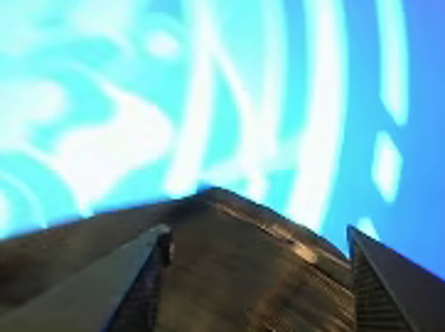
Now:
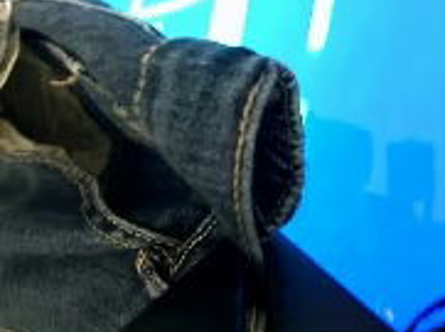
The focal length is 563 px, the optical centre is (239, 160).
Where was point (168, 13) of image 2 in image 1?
[275, 126]
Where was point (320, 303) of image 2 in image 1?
on the gripper
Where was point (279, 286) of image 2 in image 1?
on the gripper
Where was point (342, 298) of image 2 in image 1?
on the gripper
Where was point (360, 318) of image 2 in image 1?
on the gripper
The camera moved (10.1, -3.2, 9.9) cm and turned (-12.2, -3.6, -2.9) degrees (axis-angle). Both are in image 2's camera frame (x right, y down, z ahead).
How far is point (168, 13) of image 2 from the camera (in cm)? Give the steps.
In image 1: (275, 126)
Lens distortion: small
Without the rotation = (275, 126) rotated by (12.2, 3.6, 2.9) degrees = (318, 5)
Parallax in x = 318 - 168 = 150 px
Pixels from centre = 318 - 239 = 79 px
Depth = (focal length × move right - pixels from centre × move ahead) / parallax = (563 × 10.1 - 79 × 9.9) / 150 = (5686.3 - 782.1) / 150 = 4904.2 / 150 = 32.7 cm
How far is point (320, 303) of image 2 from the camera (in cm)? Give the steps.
In image 1: it moves with the camera, so can't triangulate
Estimated depth ≈ 11.2 cm
